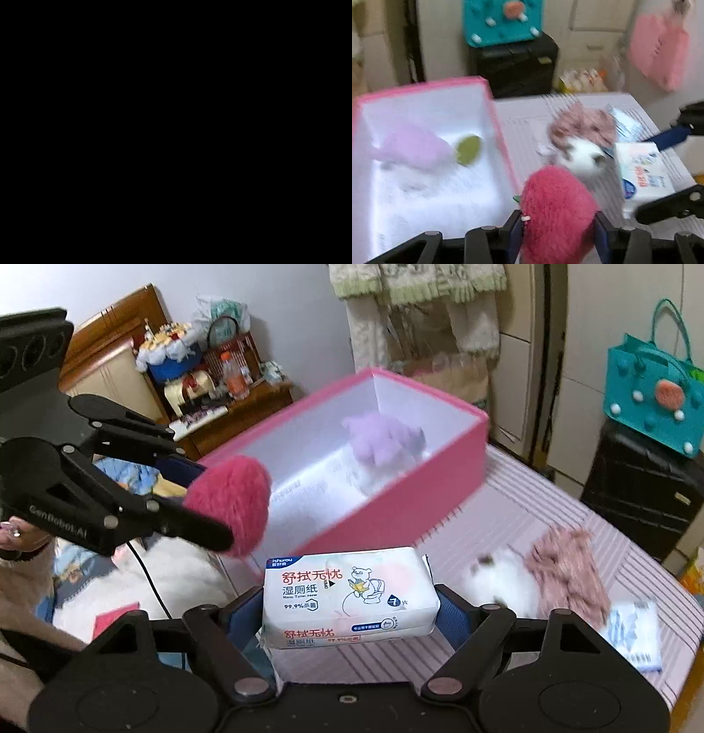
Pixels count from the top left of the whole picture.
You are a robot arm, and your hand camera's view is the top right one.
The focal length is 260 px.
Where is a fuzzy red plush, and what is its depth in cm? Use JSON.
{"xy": [556, 220], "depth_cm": 13.2}
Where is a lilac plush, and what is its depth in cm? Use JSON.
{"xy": [414, 149], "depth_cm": 28.7}
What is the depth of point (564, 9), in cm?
103.4
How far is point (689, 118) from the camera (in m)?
0.22
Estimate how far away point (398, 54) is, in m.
1.03
